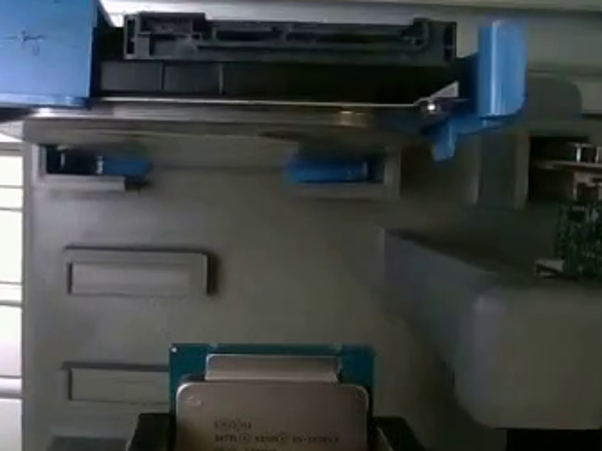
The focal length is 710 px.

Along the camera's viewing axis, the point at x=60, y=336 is 273 mm out.
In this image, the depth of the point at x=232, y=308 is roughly 279 mm.
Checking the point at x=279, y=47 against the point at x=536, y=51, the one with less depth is the point at x=279, y=47.
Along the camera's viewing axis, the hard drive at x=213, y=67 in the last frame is 127 mm out.
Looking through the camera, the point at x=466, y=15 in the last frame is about 288 mm away.
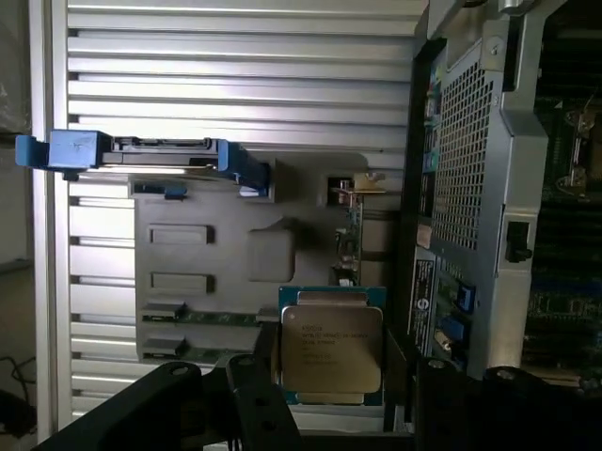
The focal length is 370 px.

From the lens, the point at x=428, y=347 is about 331 mm away.
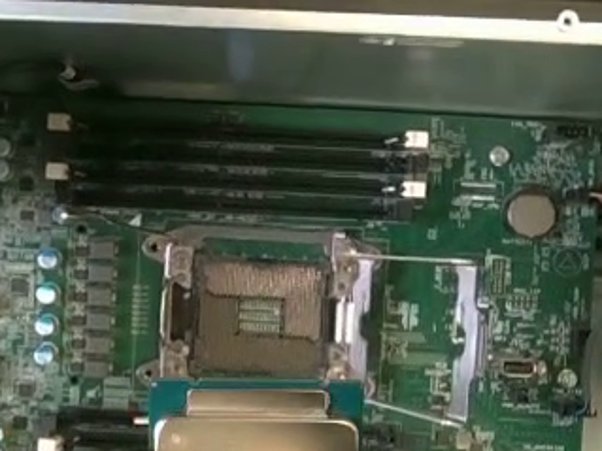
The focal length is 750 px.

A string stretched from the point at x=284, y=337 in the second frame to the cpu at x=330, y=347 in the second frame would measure 18 mm.
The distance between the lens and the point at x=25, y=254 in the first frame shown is 271 mm.
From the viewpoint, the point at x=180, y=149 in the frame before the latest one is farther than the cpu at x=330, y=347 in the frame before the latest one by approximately 59 mm.
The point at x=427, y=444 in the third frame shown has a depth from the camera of 332 mm.
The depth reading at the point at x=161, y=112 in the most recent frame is 321 mm.
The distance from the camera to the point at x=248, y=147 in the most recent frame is 324 mm.
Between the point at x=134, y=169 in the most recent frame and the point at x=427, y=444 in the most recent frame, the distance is 176 mm.
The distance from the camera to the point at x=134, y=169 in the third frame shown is 317 mm.
